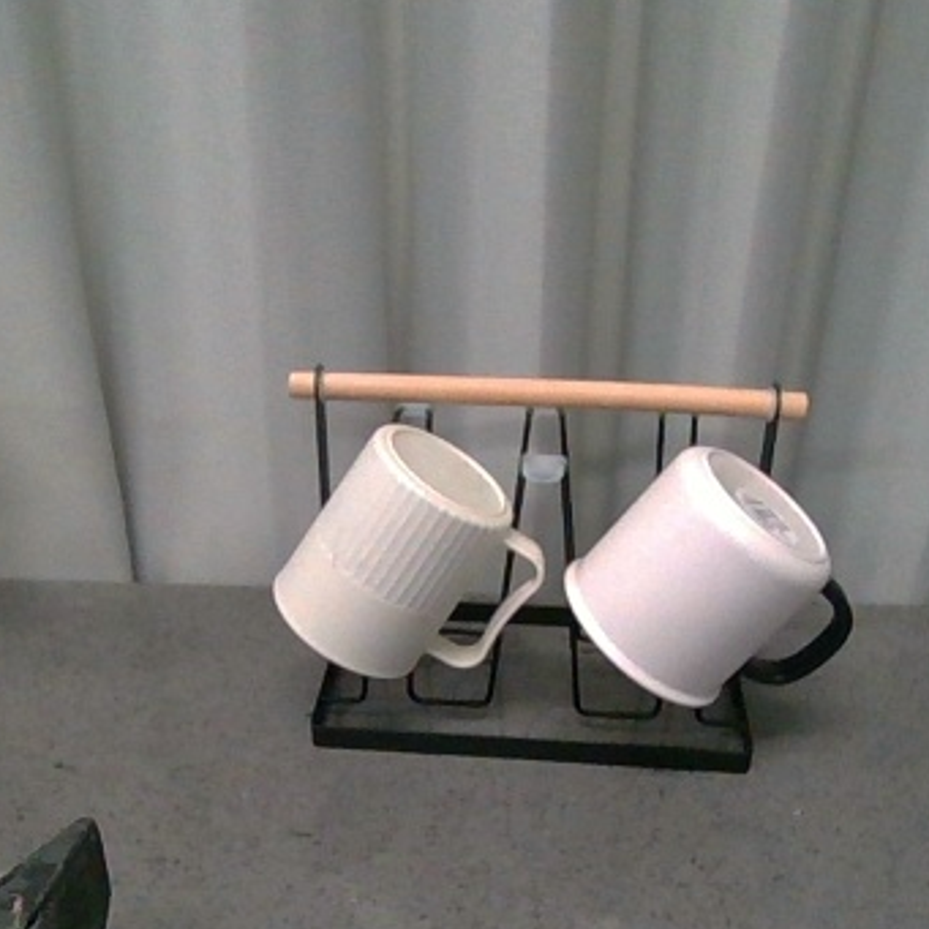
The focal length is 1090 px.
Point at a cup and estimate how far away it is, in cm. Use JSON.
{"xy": [415, 524], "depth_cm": 47.4}
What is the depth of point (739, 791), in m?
0.533
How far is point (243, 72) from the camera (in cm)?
53.9
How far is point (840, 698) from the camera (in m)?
0.601
